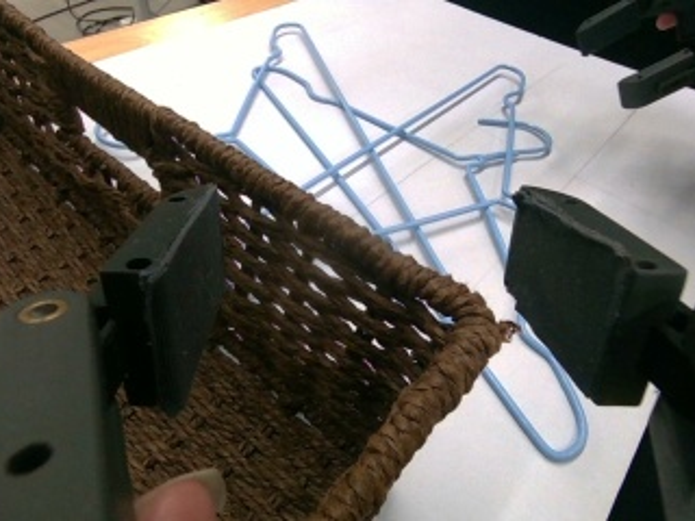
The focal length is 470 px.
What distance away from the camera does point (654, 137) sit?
1.412 feet

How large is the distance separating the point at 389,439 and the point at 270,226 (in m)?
0.091

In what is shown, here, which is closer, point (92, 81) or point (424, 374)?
point (424, 374)

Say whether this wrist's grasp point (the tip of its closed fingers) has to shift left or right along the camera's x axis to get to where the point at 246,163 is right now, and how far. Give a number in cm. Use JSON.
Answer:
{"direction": "left", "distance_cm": 3.6}

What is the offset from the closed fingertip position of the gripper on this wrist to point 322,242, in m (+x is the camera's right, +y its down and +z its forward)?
(-0.010, -0.001, 0.038)

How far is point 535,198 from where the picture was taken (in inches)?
4.08

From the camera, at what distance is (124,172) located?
0.756 ft

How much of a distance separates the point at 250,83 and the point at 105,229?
213 mm

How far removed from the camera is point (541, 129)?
0.416 metres

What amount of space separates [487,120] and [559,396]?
261mm

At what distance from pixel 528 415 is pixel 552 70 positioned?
41.1cm

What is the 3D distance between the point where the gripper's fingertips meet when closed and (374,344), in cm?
5.6

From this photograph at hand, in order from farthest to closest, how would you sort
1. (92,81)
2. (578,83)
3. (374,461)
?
(578,83), (92,81), (374,461)

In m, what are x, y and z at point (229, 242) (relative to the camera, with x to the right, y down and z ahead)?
(-0.047, -0.007, 0.185)

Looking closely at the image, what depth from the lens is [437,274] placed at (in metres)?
0.128

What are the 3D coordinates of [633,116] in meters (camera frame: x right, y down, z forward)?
(0.272, -0.138, 0.453)

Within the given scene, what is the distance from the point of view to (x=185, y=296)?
89 millimetres

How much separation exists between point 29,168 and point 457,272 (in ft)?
0.951

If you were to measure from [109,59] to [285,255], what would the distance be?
37.9cm

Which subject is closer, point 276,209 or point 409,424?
point 409,424

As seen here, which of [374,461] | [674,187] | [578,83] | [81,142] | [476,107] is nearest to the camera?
[374,461]

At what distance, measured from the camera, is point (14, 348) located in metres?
0.065

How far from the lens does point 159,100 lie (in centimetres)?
38.9

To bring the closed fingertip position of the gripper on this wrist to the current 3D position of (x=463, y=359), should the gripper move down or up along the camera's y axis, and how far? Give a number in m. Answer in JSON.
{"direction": "down", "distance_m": 0.027}

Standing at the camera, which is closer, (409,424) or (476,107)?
(409,424)

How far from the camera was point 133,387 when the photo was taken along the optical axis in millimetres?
84

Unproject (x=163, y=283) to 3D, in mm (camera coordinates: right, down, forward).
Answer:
(-31, 4, 79)
